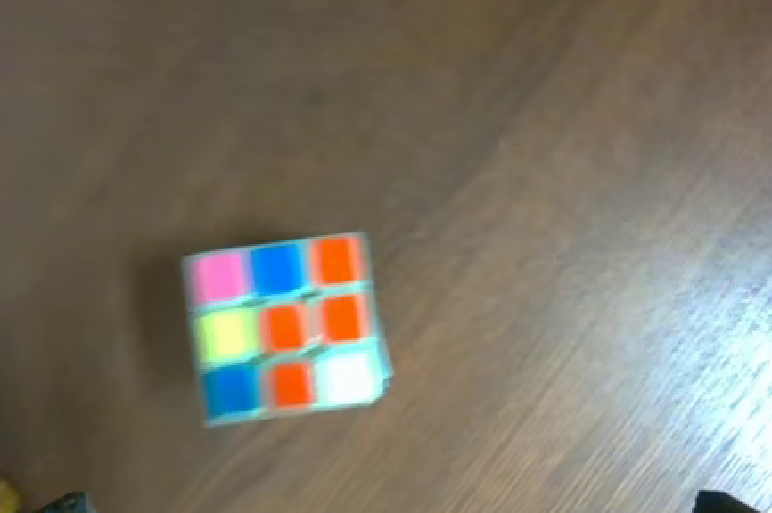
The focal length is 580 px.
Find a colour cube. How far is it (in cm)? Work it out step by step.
Pixel: (291, 358)
Edge pixels: (194, 341), (375, 315)
Size in the image = √((375 - 194)² + (341 - 315)²) = 183 px
Real size ≈ 5.9 cm
Distance from the camera = focal length × real size / size in the image = 580 × 5.9 / 183 = 18.7 cm
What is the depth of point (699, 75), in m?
0.243
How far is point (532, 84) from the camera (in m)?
0.243
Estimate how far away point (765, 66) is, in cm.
24.3
